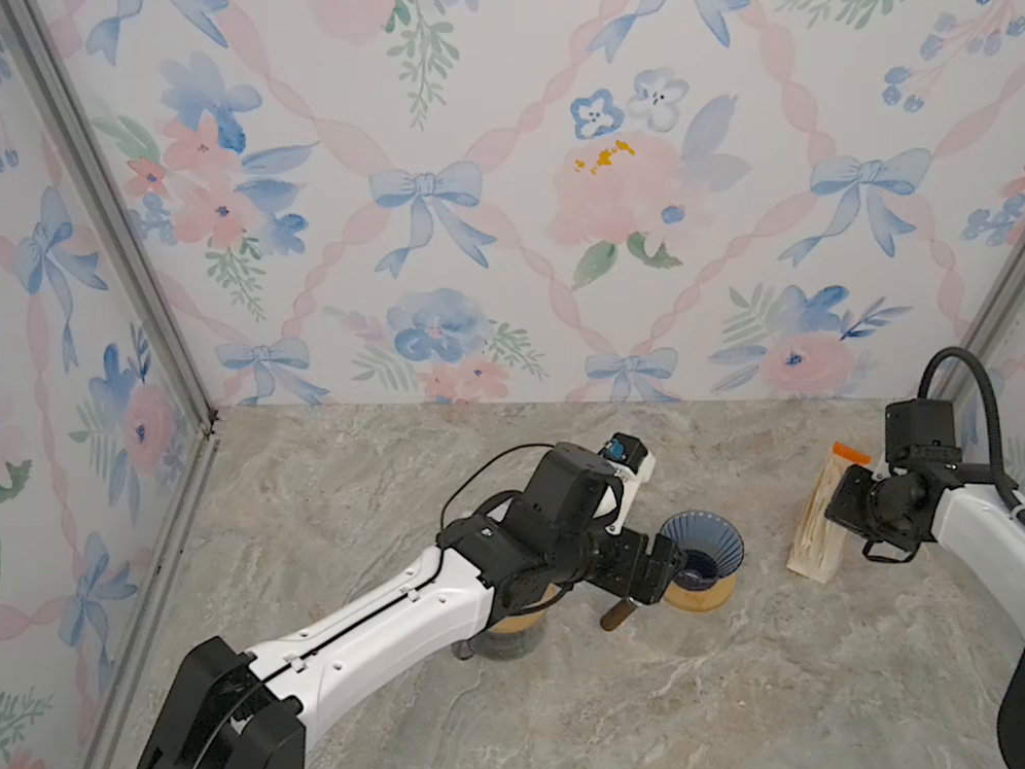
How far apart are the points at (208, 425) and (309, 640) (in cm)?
85.9
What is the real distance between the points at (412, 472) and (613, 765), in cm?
51.7
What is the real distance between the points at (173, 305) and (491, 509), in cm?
71.7
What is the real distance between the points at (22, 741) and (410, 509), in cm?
52.9
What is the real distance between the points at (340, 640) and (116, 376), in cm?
72.5
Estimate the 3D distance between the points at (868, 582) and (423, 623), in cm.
73.8
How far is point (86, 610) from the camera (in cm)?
94.0
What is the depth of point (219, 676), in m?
0.46
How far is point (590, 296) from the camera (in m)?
1.11
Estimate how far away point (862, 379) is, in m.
1.23
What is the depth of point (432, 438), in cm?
120.1
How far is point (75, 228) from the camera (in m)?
0.93
